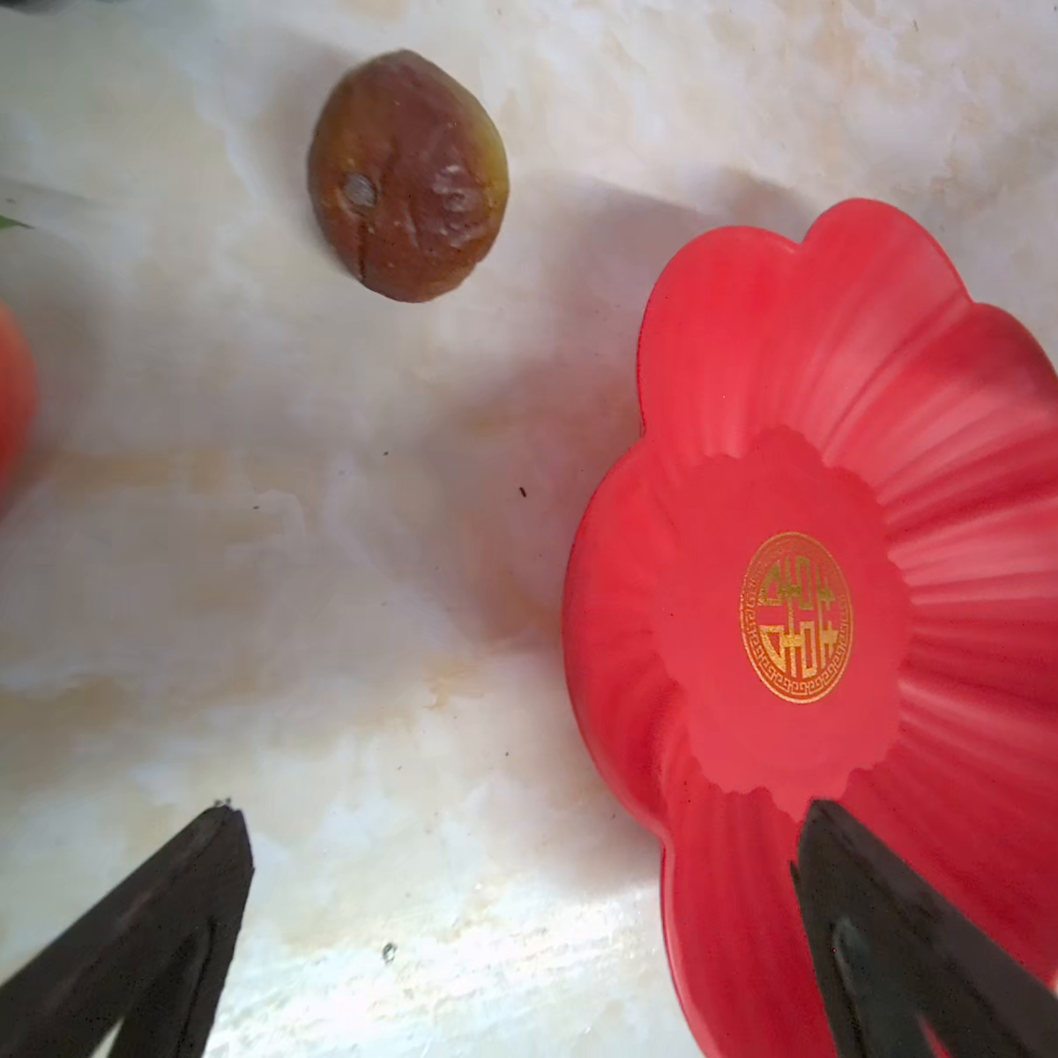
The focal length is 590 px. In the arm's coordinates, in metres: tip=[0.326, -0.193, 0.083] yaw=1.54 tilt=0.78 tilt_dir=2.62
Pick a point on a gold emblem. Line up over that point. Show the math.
Gold emblem: at (798, 607)
Going straight down, the gripper lands at: (402, 759)
Gap right in the picture ≈ 0.150 m
Gap up in the picture ≈ 0.041 m
Picture right, in the arm's axes = (cos(yaw), sin(yaw)) = (cos(1.54), sin(1.54)) = (0.031, 1.000)
Picture up, in the arm's axes = (-sin(yaw), cos(yaw)) = (-1.000, 0.031)
Move = gap right × picture right + gap up × picture up = 0.150 × (0.031, 1.000) + 0.041 × (-1.000, 0.031) = (-0.036, 0.151) m
Target = tip + move = (0.326, -0.193) + (-0.036, 0.151) = (0.290, -0.042) m
Distance to move = √((-0.036)² + 0.151²) = 0.155 m
Lined up already (within 0.02 m)? 0.155 ≥ 0.02, so no
